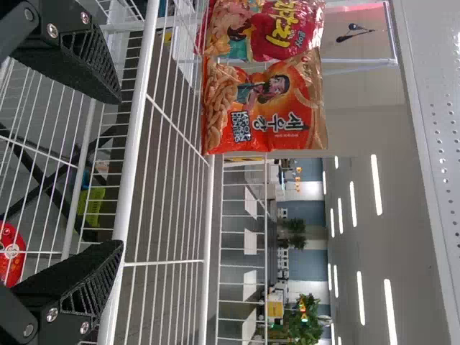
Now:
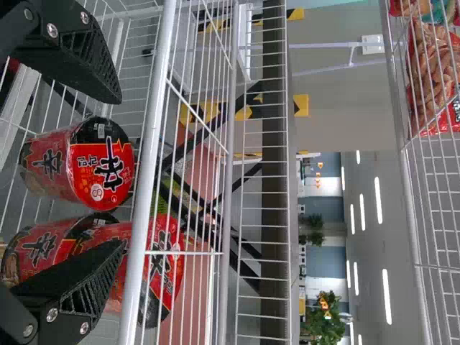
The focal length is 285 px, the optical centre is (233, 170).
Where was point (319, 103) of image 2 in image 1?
hidden
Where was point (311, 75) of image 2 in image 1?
hidden
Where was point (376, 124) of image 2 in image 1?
[353, 131]
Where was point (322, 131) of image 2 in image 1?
hidden
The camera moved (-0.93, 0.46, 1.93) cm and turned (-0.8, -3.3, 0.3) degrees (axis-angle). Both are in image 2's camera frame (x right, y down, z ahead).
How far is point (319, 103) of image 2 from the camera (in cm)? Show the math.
Same point in image 1: hidden, so can't triangulate
Depth by eye ≈ 153.3 cm
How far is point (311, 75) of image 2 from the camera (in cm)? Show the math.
Same point in image 1: hidden, so can't triangulate
Depth by eye ≈ 158.7 cm
